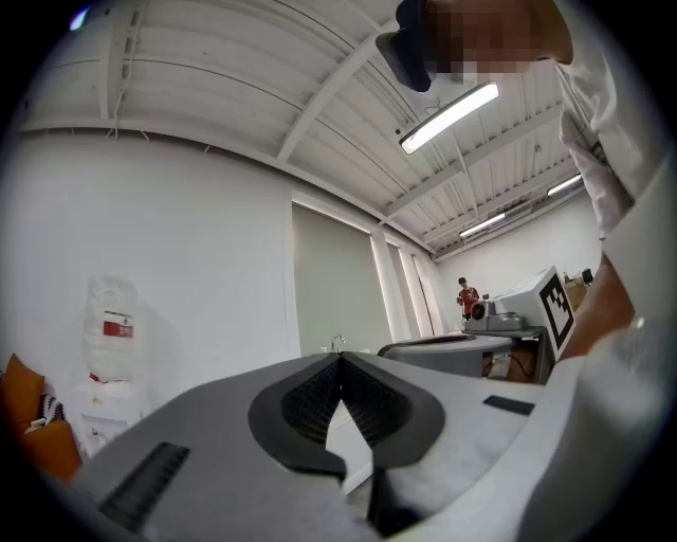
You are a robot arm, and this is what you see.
The nearer to the camera, of pixel [207, 161] and pixel [385, 275], is pixel [207, 161].
From where the picture was taken, pixel [212, 191] is about 3.4ft away.
Checking pixel [441, 190] against pixel [379, 333], the one with less depth is pixel [379, 333].
Measured from the camera, the farther of pixel [190, 250] and pixel [380, 292] is pixel [380, 292].
The distance of pixel [380, 292] from pixel [385, 275] is about 1.1ft.
